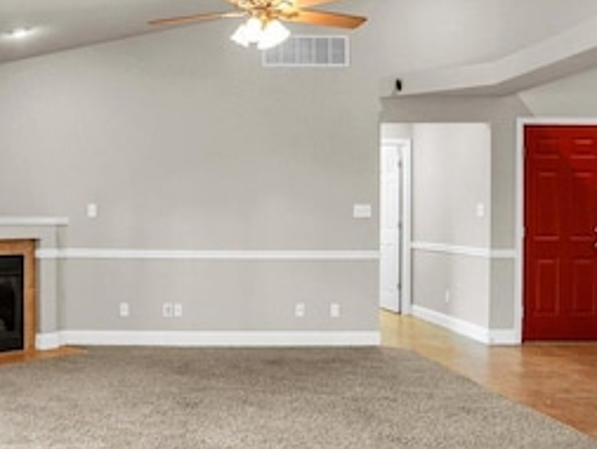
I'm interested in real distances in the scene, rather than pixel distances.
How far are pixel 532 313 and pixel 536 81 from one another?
7.73 ft

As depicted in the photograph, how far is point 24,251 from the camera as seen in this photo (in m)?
5.90

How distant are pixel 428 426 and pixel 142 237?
10.9 ft

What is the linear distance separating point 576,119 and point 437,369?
10.4ft

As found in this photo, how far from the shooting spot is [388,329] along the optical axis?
798cm

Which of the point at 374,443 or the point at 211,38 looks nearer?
the point at 374,443

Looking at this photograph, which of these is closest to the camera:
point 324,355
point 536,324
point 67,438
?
point 67,438

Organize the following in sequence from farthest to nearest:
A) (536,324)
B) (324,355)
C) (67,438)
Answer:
(536,324)
(324,355)
(67,438)

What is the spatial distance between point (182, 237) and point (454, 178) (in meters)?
3.19

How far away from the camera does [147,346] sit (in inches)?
252

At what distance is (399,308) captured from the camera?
30.4 feet

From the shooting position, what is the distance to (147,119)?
21.3ft

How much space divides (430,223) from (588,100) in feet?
6.76

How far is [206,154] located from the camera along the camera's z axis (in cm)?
659

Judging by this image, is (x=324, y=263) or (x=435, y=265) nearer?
(x=324, y=263)

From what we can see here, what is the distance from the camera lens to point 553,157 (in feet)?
24.7

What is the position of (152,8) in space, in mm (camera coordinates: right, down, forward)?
(-1212, -1769, 5690)

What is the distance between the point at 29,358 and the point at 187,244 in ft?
5.87

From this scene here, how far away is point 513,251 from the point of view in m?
7.45

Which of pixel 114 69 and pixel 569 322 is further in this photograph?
pixel 569 322

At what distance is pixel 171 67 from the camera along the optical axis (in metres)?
6.55

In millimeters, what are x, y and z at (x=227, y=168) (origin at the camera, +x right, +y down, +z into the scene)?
(-691, -520, 6630)

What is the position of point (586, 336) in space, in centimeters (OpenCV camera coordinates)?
(277, 112, 766)
